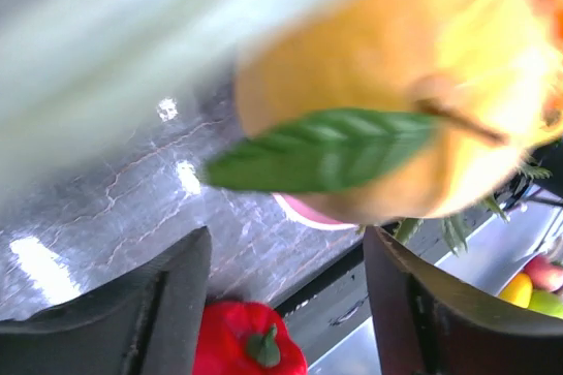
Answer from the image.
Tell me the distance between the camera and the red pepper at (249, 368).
20.9 cm
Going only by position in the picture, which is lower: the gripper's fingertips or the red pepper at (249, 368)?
The red pepper at (249, 368)
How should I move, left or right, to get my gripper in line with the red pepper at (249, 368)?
Left
